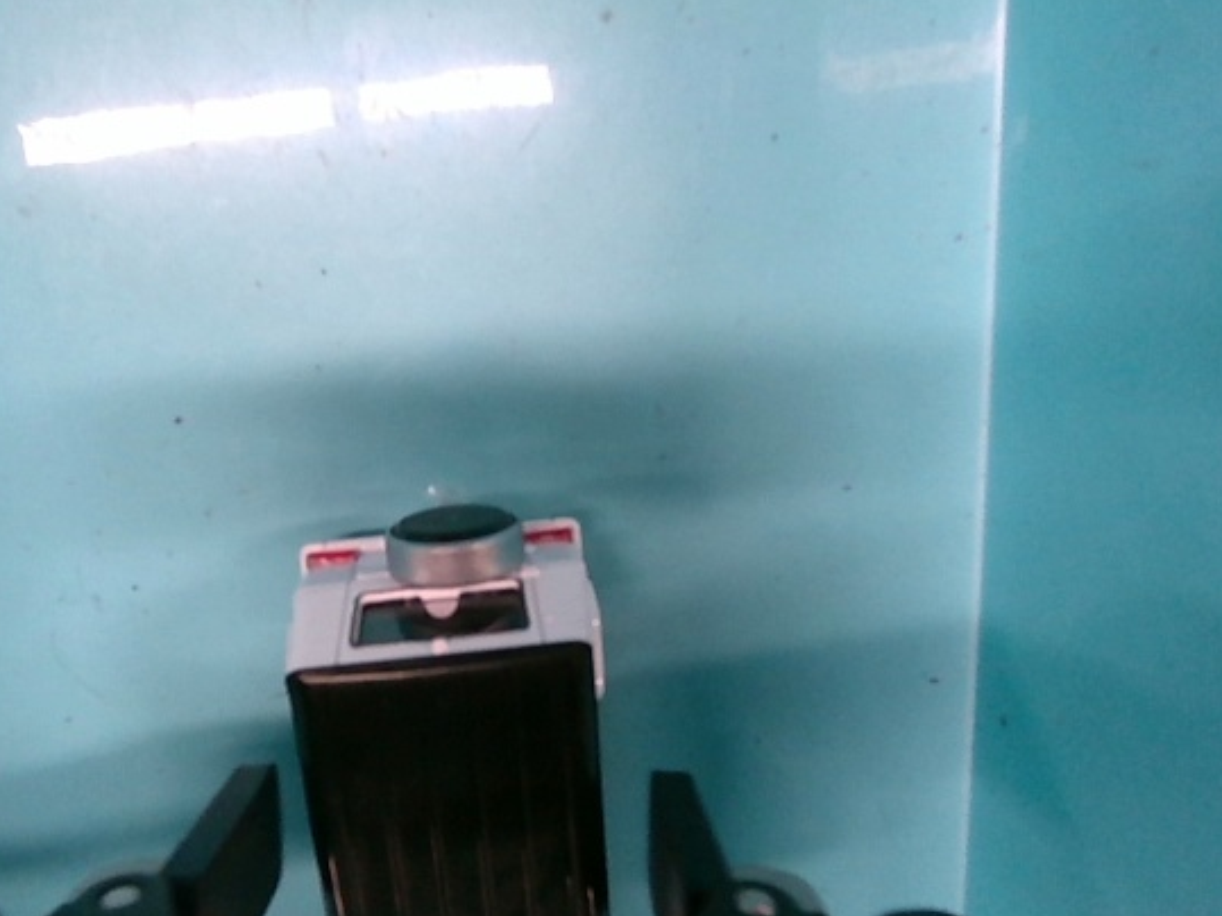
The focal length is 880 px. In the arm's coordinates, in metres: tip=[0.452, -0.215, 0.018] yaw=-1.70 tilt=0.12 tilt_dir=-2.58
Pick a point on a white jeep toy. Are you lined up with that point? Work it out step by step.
White jeep toy: at (452, 796)
Going straight down, the gripper lands at: (469, 812)
Gap right in the image ≈ -0.003 m
Gap up in the image ≈ 0.022 m
Image right, in the arm's axes = (cos(yaw), sin(yaw)) = (cos(-1.70), sin(-1.70)) = (-0.129, -0.992)
Image up, in the arm's axes = (-sin(yaw), cos(yaw)) = (0.992, -0.129)
Move = gap right × image right + gap up × image up = -0.003 × (-0.129, -0.992) + 0.022 × (0.992, -0.129) = (0.022, 0.000) m
New position = tip + move = (0.452, -0.215) + (0.022, 0.000) = (0.474, -0.215) m
Distance to move = √(0.022² + 0.000²) = 0.022 m
Lined up (within 0.02 m)? 0.022 ≥ 0.02, so no
